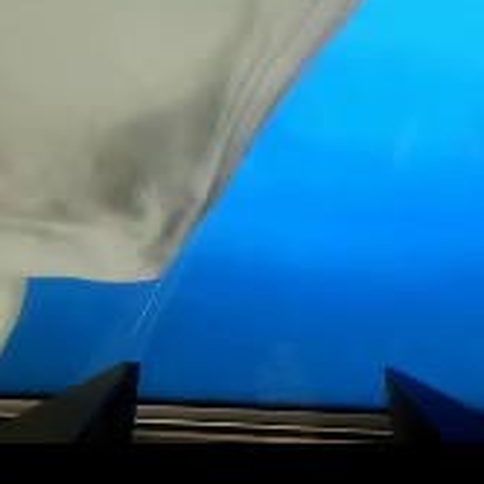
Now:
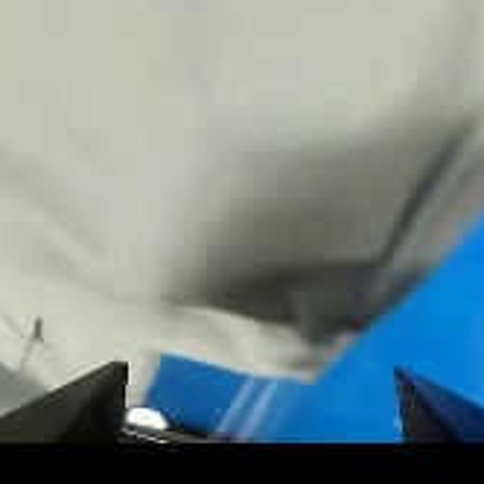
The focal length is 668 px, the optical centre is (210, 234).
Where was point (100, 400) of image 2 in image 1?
on the gripper
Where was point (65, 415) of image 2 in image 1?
on the gripper
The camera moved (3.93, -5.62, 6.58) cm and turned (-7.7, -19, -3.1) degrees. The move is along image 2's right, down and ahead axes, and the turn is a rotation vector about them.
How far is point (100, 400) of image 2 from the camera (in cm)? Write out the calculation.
In image 1: it moves with the camera, so can't triangulate
Depth: about 14.1 cm
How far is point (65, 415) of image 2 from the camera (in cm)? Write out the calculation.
In image 1: it moves with the camera, so can't triangulate
Depth: about 12.6 cm
